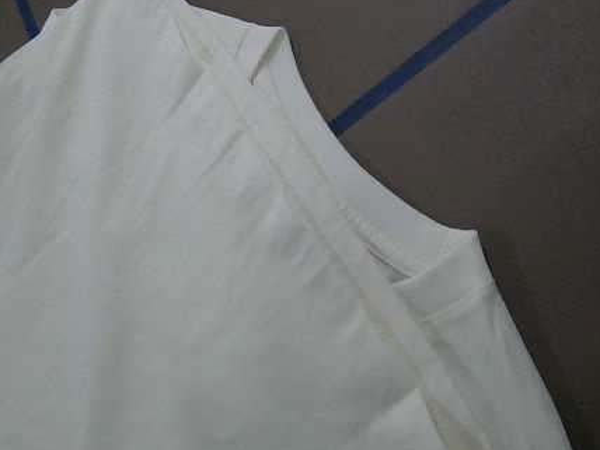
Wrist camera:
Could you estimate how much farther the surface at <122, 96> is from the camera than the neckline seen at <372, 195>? About 10.6 cm
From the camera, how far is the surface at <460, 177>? About 29.6 cm
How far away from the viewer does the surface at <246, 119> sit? About 36.2 cm
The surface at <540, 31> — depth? About 29.2 cm
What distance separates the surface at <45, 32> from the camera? About 47.6 cm
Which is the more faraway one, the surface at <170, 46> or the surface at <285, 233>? The surface at <170, 46>
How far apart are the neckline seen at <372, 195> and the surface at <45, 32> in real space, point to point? About 29.8 cm
